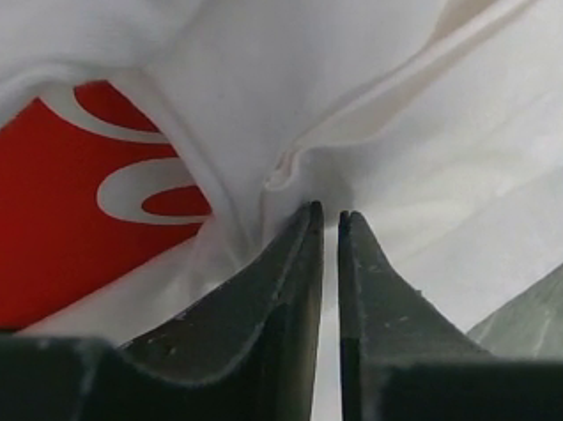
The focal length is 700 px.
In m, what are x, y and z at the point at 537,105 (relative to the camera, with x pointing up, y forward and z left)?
(0.027, 0.171, -0.066)

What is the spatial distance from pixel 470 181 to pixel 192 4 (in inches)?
3.70

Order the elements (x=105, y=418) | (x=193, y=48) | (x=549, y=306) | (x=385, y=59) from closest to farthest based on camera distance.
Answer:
(x=105, y=418)
(x=193, y=48)
(x=385, y=59)
(x=549, y=306)

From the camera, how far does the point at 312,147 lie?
0.14m

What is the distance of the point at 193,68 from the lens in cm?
12.3

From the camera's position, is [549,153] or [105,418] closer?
[105,418]

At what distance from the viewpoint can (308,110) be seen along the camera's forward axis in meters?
0.14

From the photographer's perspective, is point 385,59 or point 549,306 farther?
point 549,306

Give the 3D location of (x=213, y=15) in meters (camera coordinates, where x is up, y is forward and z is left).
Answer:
(0.034, 0.119, 0.012)

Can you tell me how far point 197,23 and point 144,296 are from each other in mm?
59

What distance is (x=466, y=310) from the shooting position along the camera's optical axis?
219 mm

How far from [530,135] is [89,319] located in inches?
4.58

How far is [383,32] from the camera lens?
13.9 cm

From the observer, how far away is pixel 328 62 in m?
0.14

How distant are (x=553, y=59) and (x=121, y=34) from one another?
109 millimetres

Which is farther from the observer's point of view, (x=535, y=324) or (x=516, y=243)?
(x=535, y=324)

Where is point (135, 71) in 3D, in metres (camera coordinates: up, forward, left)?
(0.023, 0.117, 0.024)

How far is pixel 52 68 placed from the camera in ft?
0.35

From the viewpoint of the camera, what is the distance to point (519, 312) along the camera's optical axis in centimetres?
25.4

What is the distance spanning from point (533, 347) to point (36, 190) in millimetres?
219

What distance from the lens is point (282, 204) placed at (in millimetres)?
146

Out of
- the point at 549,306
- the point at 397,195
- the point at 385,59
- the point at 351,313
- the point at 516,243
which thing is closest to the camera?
the point at 351,313

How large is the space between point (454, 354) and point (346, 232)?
5.5cm
